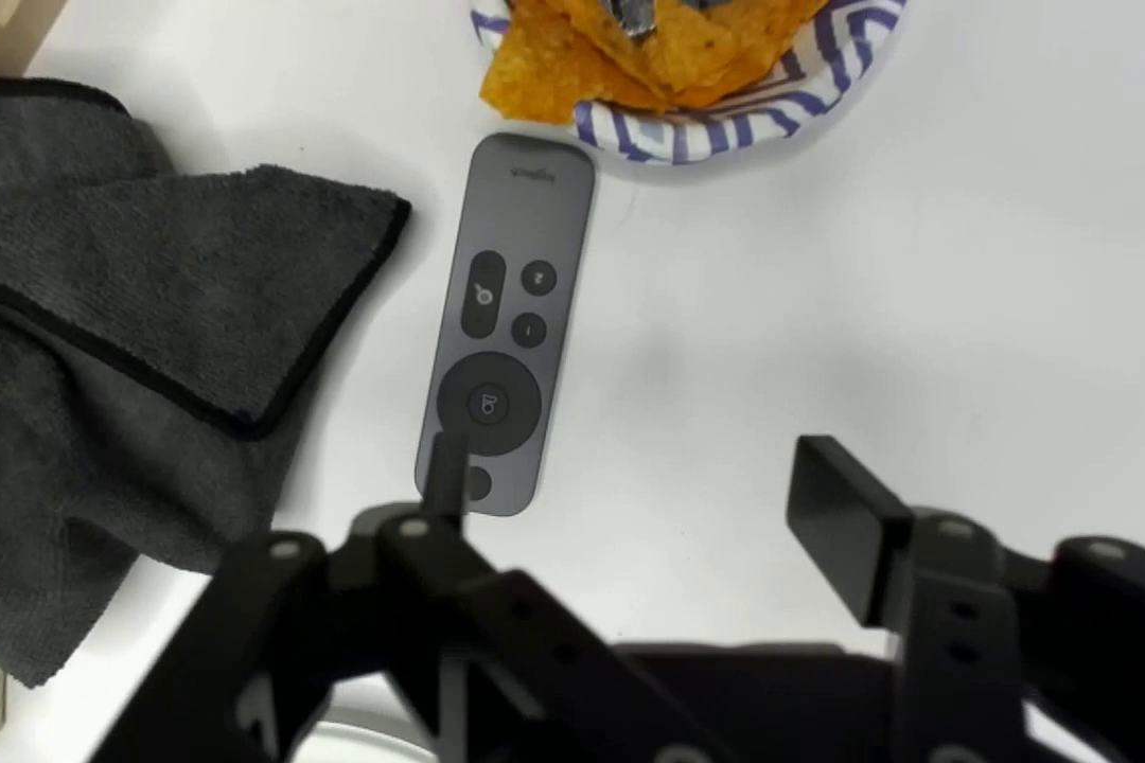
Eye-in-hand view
In the wrist camera's frame, what's the left/right, up/down and forward/back translation from the zigzag-patterned paper bowl located at (x=694, y=136) to the slim dark-grey oblong remote control located at (x=507, y=317)? In inches, please.
2.4 inches left; 2.2 inches down; 1.6 inches forward.

Is the slim dark-grey oblong remote control skinnier than 4 inches?
Yes.

